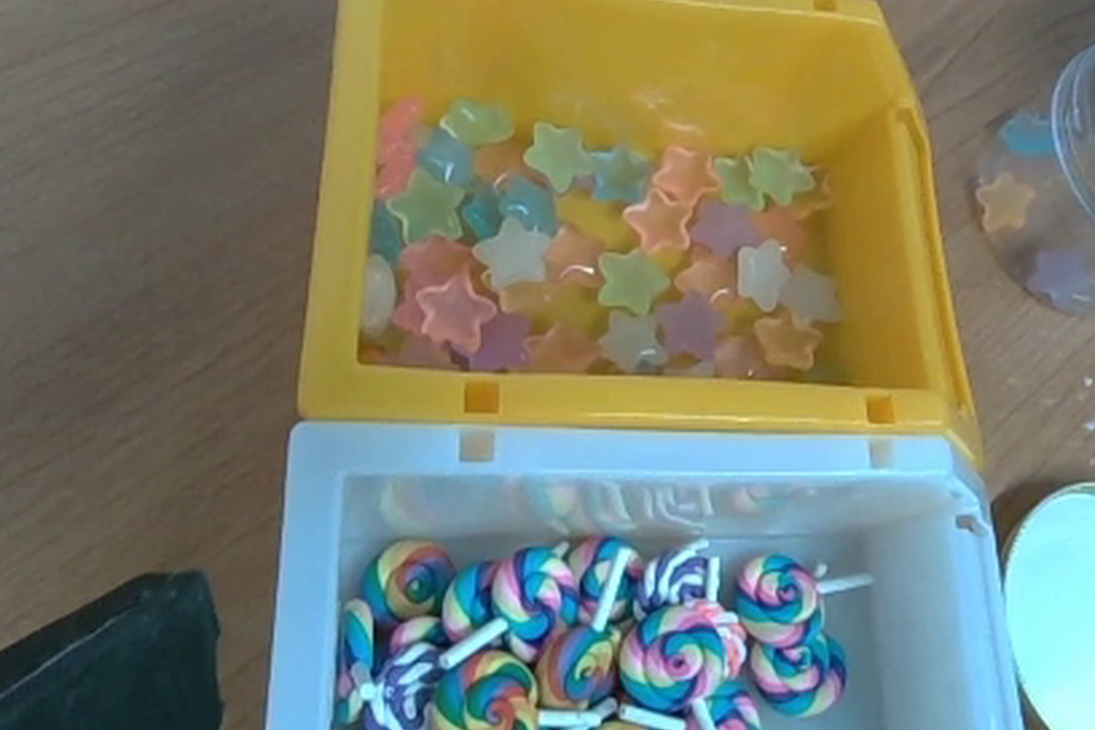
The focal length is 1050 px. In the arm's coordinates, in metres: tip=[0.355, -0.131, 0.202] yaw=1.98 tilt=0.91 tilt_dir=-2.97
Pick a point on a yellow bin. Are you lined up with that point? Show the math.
Yellow bin: pixel (629, 28)
Going straight down, the gripper lands at: (490, 708)
Error right in the image ≈ 0.017 m
Error up in the image ≈ 0.165 m
Image right, in the arm's axes = (cos(yaw), sin(yaw)) = (cos(1.98), sin(1.98)) = (-0.398, 0.917)
Image up, in the arm's axes = (-sin(yaw), cos(yaw)) = (-0.917, -0.398)
Move = error right × image right + error up × image up = 0.017 × (-0.398, 0.917) + 0.165 × (-0.917, -0.398) = (-0.158, -0.050) m
New position = tip + move = (0.355, -0.131) + (-0.158, -0.050) = (0.197, -0.181) m
Length of the move = √((-0.158)² + (-0.050)²) = 0.166 m
Lined up (within 0.02 m)? 0.166 ≥ 0.02, so no
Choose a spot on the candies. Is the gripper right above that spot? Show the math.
Candies: pixel (602, 272)
Going straight down, the gripper lands at: (490, 708)
Error right in the image ≈ 0.024 m
Error up in the image ≈ 0.119 m
Image right, in the arm's axes = (cos(yaw), sin(yaw)) = (cos(1.98), sin(1.98)) = (-0.398, 0.917)
Image up, in the arm's axes = (-sin(yaw), cos(yaw)) = (-0.917, -0.398)
Move = error right × image right + error up × image up = 0.024 × (-0.398, 0.917) + 0.119 × (-0.917, -0.398) = (-0.119, -0.025) m
New position = tip + move = (0.355, -0.131) + (-0.119, -0.025) = (0.236, -0.156) m
Length of the move = √((-0.119)² + (-0.025)²) = 0.122 m
Lined up (within 0.02 m)? 0.122 ≥ 0.02, so no
